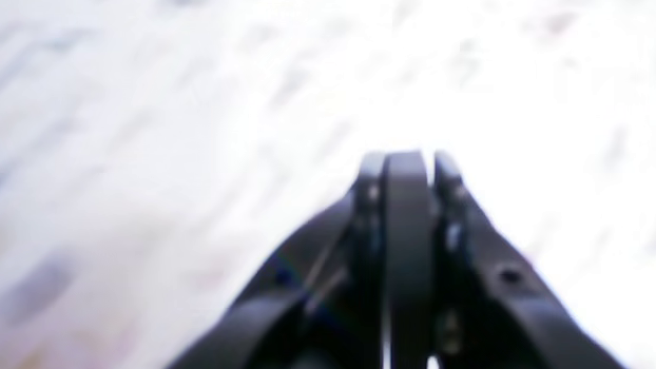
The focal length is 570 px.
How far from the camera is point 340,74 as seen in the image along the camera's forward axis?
0.22m

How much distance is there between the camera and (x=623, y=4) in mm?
231

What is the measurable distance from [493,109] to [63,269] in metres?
0.16

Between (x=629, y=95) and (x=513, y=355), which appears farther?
(x=629, y=95)

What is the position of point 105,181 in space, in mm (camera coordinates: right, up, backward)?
(-75, 0, -210)

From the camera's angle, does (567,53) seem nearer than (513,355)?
No

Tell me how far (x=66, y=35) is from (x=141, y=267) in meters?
0.09

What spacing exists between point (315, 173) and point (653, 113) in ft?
0.45

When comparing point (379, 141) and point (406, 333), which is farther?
point (379, 141)

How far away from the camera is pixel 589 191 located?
0.674 feet

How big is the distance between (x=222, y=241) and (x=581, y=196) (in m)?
0.13

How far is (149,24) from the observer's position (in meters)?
0.23

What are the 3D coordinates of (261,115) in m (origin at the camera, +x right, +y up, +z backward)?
(-0.023, 0.025, -0.218)

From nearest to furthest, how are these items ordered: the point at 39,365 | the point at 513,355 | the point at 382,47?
the point at 513,355
the point at 39,365
the point at 382,47

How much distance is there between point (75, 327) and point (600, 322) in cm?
17.6

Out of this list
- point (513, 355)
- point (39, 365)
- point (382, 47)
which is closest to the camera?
point (513, 355)

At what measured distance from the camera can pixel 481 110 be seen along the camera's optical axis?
0.711ft

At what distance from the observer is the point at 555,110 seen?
21.6 centimetres

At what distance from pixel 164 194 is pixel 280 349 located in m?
0.14

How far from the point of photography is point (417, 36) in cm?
22.7

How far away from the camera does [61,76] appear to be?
224mm

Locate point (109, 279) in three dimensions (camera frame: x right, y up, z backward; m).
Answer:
(-0.071, -0.032, -0.199)

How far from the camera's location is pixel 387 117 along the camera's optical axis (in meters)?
0.22
